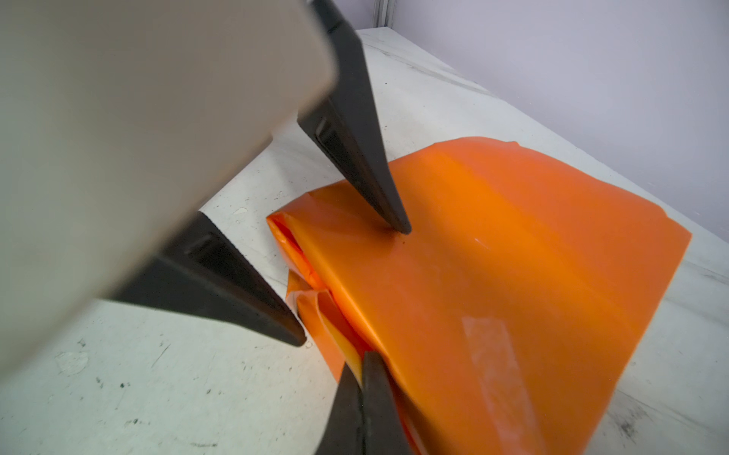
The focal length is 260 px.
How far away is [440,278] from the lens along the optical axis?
0.385 ft

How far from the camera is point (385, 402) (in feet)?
0.229

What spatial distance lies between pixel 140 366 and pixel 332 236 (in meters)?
0.141

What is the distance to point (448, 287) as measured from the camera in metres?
0.115

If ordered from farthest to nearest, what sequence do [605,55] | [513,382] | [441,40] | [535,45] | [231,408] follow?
[441,40] > [535,45] > [605,55] > [231,408] > [513,382]

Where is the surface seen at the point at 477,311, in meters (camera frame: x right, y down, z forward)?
(0.051, 0.036, 0.110)

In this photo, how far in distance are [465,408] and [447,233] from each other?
0.241 ft

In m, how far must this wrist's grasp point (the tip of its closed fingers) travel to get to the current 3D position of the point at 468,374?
0.039

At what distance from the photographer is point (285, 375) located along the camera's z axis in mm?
155

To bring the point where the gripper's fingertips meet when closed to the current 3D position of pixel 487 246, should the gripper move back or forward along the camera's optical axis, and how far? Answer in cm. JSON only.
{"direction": "forward", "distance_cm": 3.9}

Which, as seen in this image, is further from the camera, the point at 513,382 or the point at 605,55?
the point at 605,55

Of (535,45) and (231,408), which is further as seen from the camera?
(535,45)

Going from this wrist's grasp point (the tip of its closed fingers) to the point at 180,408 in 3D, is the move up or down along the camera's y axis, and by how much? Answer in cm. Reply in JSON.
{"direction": "down", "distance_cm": 4.5}

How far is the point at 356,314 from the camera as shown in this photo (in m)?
0.100

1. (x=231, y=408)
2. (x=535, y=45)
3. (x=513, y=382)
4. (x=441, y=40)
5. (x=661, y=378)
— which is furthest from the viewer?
(x=441, y=40)

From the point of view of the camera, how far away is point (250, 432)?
0.452 ft

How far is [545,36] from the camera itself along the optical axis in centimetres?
35.6

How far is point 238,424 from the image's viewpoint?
0.458 ft

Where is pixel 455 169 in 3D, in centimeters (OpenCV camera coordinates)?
(6.3, -3.2, 16.8)

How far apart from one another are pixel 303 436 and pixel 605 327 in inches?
6.16

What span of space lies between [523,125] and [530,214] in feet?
0.937

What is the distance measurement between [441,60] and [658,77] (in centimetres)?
31.1

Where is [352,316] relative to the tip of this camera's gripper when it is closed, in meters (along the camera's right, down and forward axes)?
(-0.003, -0.016, 0.006)

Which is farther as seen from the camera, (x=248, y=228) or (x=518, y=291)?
(x=248, y=228)

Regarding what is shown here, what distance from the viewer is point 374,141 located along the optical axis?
101mm

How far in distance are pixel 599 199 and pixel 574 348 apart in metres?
0.106

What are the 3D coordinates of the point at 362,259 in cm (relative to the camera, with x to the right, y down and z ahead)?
(0.1, 1.6, 11.5)
